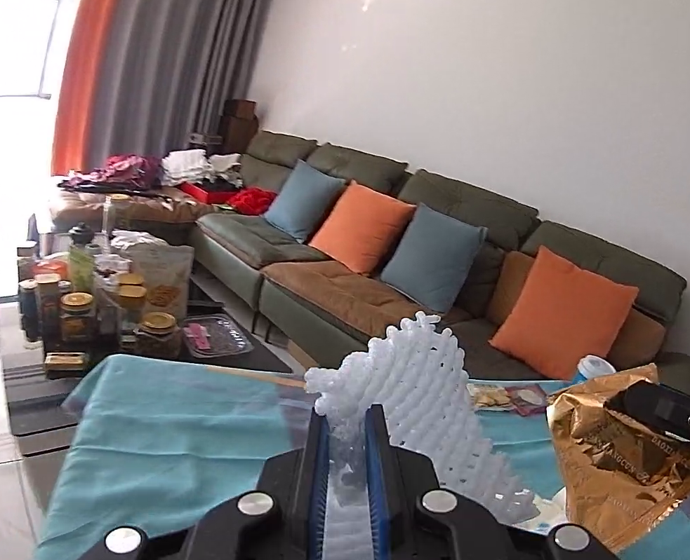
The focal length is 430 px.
which of the spot at pixel (382, 166) and the spot at pixel (43, 151) does the camera see from farther away
the spot at pixel (43, 151)
Depth to the spot at pixel (196, 25), please. Measure in metres.
3.18 m
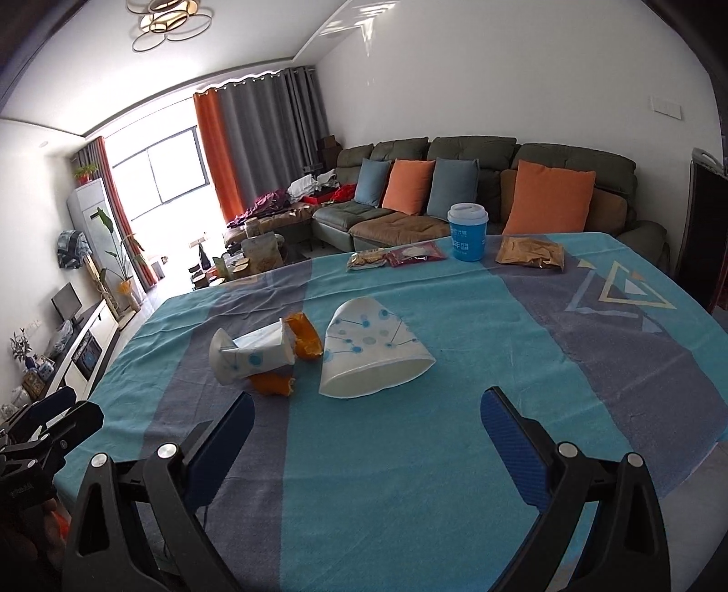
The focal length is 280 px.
which of the spot at pixel (575, 292) and the spot at pixel (417, 147) does the camera see from farther away
the spot at pixel (417, 147)
Depth to the spot at pixel (314, 211), please. Measure in metres.
2.42 m
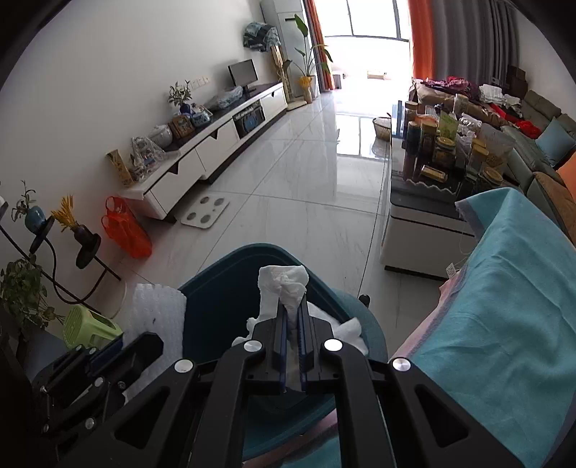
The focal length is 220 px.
which of the spot at pixel (220, 93) and the spot at pixel (161, 196) does the camera see from farther away
the spot at pixel (220, 93)
Depth to the spot at pixel (282, 250), please. Measure in metres.
0.24 m
